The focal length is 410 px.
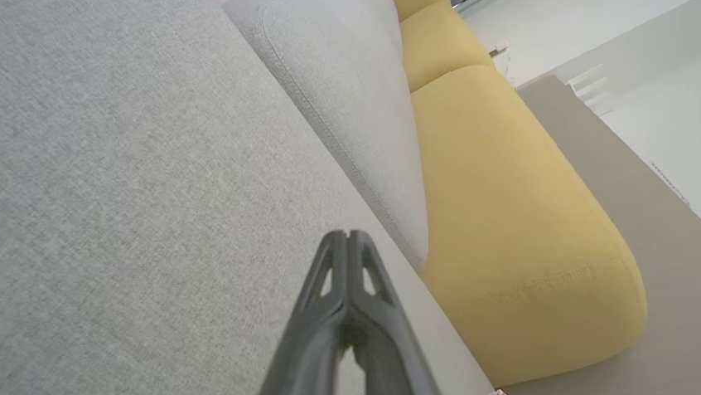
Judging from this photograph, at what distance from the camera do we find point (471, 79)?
1.474 metres

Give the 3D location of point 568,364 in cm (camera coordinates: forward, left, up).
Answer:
(81.1, -44.4, -34.0)

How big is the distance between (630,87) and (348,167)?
1.833 metres

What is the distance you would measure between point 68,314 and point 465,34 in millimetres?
2044

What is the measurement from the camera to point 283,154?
1.105ft

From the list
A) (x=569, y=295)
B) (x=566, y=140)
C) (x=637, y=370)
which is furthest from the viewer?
(x=566, y=140)

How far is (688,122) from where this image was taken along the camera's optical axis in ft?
5.099

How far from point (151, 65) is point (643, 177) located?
1308mm

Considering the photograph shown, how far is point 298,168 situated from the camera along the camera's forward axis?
13.63 inches

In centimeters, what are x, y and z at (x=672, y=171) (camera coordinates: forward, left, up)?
(143.7, -115.1, 9.4)

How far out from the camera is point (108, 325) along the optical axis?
0.154m

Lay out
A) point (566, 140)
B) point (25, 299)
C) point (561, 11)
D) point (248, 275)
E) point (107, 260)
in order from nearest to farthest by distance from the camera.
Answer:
point (25, 299) → point (107, 260) → point (248, 275) → point (566, 140) → point (561, 11)

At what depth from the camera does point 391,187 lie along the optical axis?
70.9cm

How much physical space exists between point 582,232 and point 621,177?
23.35 inches

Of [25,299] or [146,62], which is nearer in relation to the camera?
[25,299]

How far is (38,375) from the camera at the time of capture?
12.9 centimetres

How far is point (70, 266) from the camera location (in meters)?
0.151

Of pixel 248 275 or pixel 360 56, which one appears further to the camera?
pixel 360 56

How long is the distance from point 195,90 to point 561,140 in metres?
1.485

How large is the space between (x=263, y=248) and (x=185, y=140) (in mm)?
79

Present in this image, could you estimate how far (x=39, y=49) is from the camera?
17.7 cm

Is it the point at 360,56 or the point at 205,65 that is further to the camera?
the point at 360,56

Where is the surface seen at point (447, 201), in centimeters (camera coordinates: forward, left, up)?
(99.6, -23.5, -1.0)
